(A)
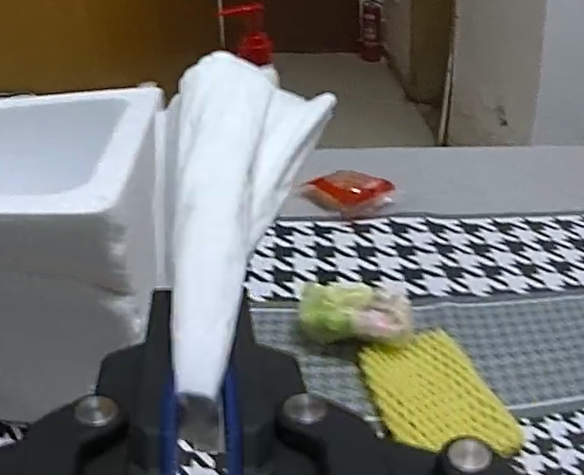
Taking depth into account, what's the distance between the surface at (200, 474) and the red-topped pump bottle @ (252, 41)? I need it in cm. About 34.3 centimeters.
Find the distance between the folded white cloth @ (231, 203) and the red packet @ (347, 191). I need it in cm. Best guess: 40.3 centimeters.
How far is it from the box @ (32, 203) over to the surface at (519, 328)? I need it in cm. Estimated: 34.3 centimeters.
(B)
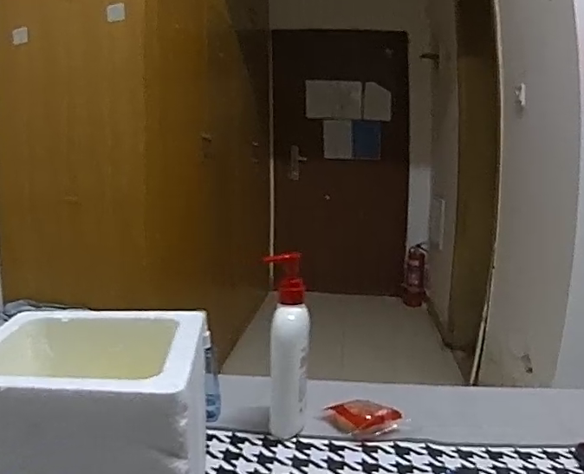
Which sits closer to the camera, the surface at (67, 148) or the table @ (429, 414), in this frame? The table @ (429, 414).
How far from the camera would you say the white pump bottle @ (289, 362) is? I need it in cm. The depth is 54.0 centimeters.
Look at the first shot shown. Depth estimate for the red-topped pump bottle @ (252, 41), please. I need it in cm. I'd estimate 43.8 centimeters.
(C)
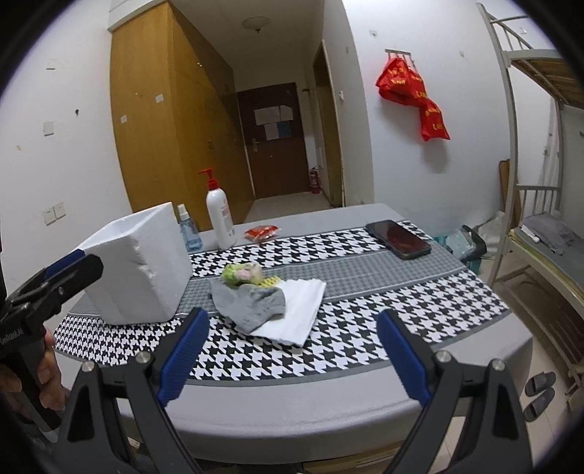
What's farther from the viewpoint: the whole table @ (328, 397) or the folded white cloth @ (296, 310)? The folded white cloth is the more distant one.
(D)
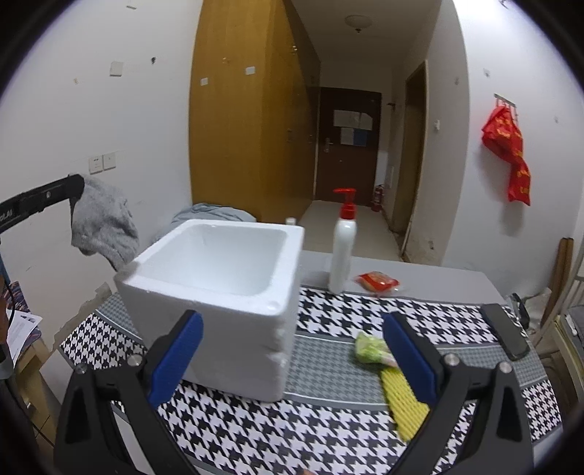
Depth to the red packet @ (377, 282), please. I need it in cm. Roughly 42.7 centimeters from the viewpoint.
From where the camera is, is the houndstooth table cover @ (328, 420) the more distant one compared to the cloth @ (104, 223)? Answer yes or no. Yes.
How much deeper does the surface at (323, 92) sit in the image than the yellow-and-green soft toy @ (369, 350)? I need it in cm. The surface at (323, 92) sits 283.0 centimeters further back.
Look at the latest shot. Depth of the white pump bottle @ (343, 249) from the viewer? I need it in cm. The white pump bottle @ (343, 249) sits about 38.5 centimeters away.
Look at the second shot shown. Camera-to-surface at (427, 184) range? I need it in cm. Roughly 399.4 centimeters from the viewpoint.
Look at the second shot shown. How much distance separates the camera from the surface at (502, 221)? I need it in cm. Somewhere near 211.6 centimeters.
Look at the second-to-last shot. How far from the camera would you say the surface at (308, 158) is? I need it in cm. Its depth is about 375.9 centimeters.
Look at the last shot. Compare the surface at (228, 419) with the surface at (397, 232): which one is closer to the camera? The surface at (228, 419) is closest.
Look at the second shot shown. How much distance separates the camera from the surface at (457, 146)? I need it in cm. It's roughly 289.6 centimeters from the lens.
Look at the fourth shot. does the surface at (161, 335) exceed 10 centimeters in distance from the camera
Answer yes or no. Yes.
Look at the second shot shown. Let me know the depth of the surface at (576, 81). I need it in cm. Estimated at 133.0 centimeters.
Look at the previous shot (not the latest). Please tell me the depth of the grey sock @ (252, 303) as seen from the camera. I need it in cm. Around 29.7 centimeters.
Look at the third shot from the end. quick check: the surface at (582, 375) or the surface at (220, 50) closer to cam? The closer one is the surface at (582, 375).
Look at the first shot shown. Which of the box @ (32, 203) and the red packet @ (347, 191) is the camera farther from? the red packet
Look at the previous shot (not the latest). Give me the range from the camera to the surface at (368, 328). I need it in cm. Its depth is about 26.0 centimeters.
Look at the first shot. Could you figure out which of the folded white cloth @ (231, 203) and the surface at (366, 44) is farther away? The surface at (366, 44) is further away.
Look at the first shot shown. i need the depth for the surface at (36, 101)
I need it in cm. It's roughly 34.5 centimeters from the lens.
